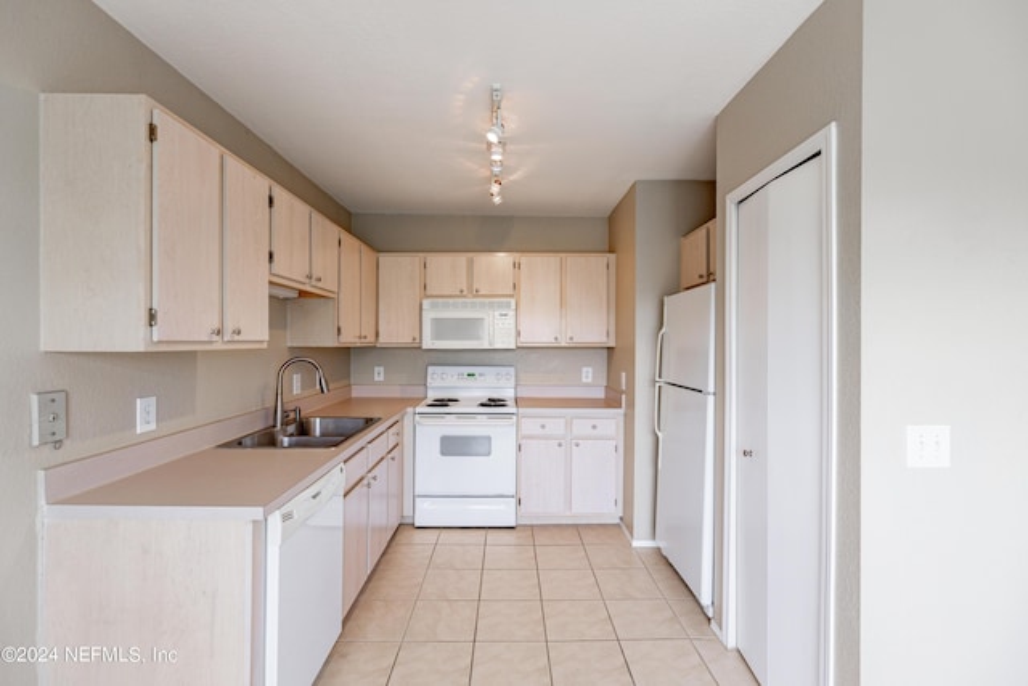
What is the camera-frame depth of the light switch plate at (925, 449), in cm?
139.8
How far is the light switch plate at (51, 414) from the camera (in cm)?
145.8
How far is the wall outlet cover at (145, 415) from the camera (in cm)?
186.4
